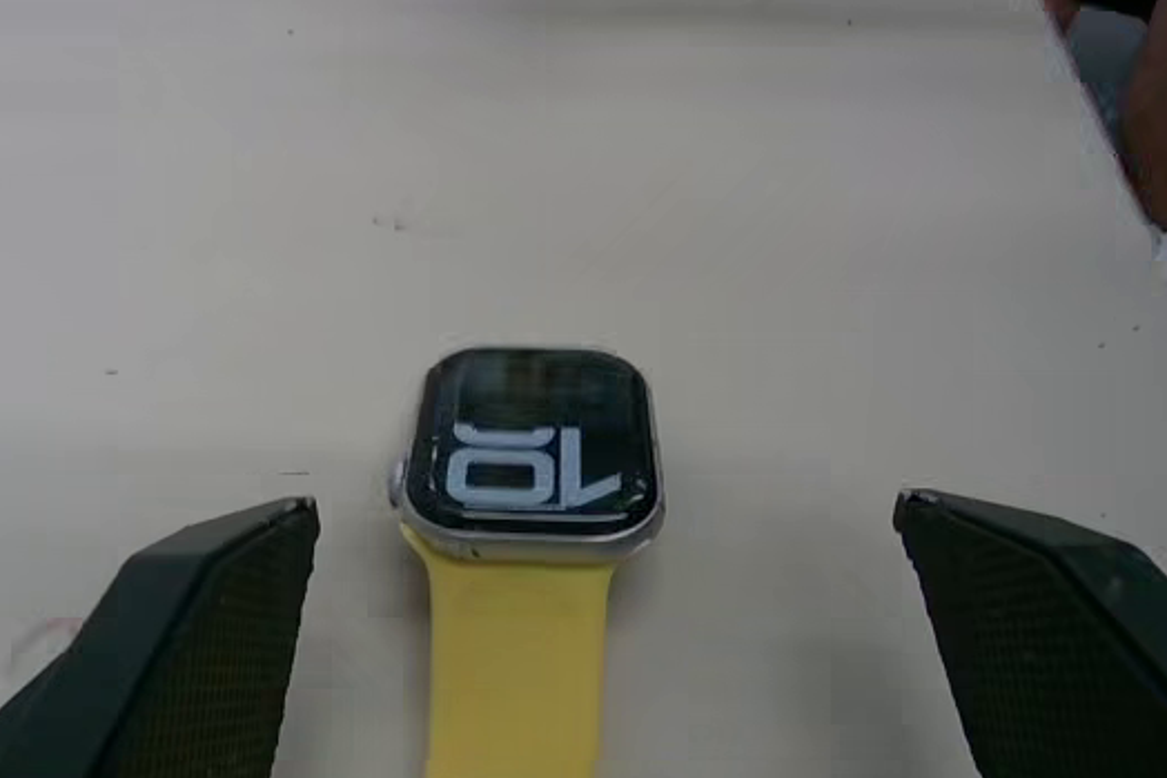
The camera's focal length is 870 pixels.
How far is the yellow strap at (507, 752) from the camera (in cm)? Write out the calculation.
Real size ≈ 2.0 cm
Endpoints: (428, 752), (595, 752)
Size in pixels = 595 − 428 = 167 px
Depth = focal length × real size / size in pixels = 870 × 2.0 / 167 = 10.4 cm
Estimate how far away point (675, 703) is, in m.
0.115
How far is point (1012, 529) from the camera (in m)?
0.080
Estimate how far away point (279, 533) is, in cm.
8.8
